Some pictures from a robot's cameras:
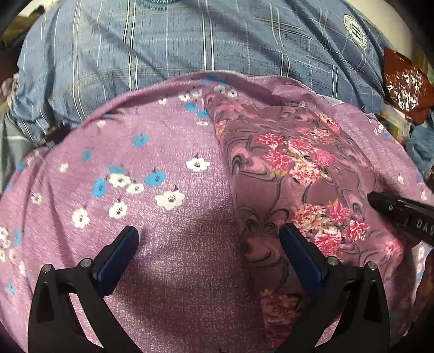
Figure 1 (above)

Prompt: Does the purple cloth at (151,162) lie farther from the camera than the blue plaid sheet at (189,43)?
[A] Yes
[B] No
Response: B

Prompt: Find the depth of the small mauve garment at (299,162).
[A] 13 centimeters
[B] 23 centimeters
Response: A

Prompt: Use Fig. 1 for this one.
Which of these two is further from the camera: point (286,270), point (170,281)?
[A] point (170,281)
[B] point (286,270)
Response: A

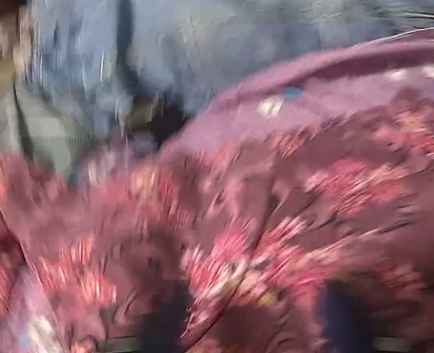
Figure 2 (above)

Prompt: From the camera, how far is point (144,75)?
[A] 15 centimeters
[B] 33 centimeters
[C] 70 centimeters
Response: B

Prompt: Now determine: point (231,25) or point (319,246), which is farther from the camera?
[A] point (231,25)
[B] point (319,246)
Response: A

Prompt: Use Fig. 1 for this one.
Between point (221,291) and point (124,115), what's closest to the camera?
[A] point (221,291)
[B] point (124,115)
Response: A

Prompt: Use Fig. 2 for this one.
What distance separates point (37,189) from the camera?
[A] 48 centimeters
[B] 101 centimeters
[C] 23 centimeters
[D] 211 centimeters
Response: C

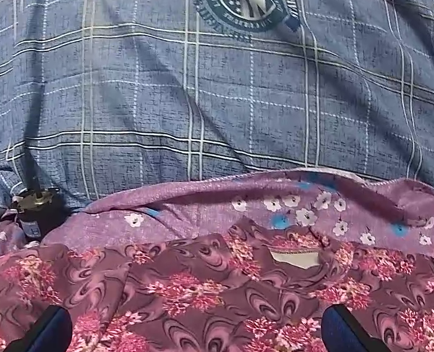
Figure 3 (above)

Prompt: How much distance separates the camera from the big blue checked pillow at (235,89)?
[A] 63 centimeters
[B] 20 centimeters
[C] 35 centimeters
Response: C

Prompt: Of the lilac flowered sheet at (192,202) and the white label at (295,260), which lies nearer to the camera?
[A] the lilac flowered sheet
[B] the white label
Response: B

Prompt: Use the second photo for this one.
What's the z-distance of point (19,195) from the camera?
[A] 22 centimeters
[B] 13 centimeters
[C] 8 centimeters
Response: A

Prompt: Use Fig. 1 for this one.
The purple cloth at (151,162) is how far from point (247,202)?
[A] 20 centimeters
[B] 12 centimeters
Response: B

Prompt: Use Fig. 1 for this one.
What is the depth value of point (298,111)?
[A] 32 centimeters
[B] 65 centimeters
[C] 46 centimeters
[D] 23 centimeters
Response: D

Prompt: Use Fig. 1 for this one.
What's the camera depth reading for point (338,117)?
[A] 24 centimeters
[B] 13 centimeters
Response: A

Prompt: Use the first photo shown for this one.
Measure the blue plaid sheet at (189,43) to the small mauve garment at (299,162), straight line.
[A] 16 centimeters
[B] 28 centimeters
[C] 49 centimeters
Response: B

